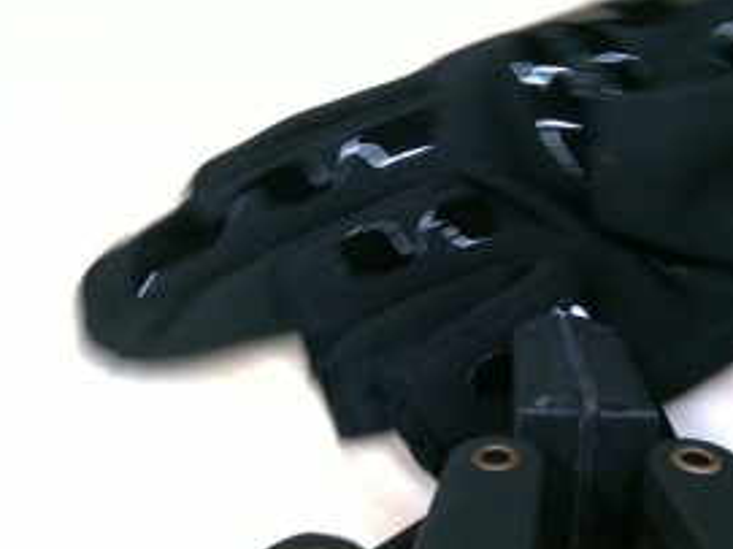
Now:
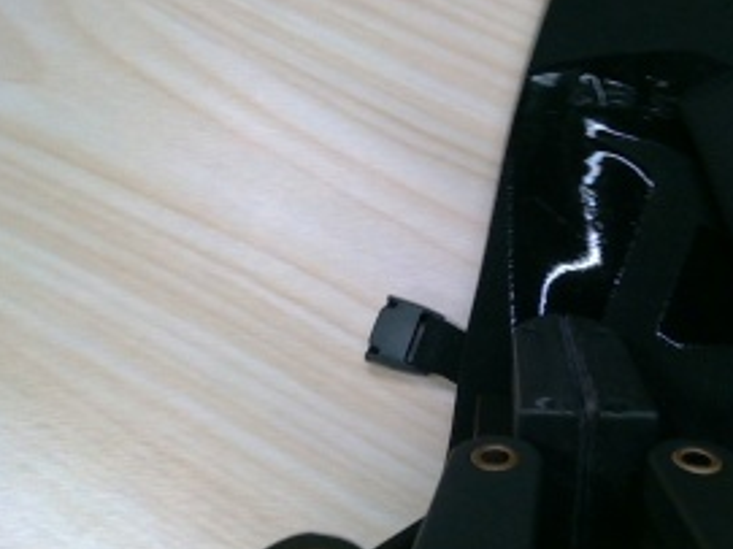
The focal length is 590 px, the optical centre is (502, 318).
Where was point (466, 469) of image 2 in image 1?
on the gripper
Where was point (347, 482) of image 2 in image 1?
out of view
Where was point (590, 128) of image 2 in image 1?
out of view
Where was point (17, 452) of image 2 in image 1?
out of view
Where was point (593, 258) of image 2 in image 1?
out of view
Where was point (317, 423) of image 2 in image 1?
out of view
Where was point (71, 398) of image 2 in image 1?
out of view
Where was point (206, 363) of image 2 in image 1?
out of view
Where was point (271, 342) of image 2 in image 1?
out of view
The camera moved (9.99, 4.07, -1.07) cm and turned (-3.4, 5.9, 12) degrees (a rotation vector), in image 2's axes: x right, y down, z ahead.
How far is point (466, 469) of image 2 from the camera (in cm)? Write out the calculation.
In image 1: it moves with the camera, so can't triangulate
Depth ≈ 6.7 cm
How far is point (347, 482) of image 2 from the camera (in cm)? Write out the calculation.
In image 1: out of view, so can't triangulate
Depth ≈ 11.0 cm
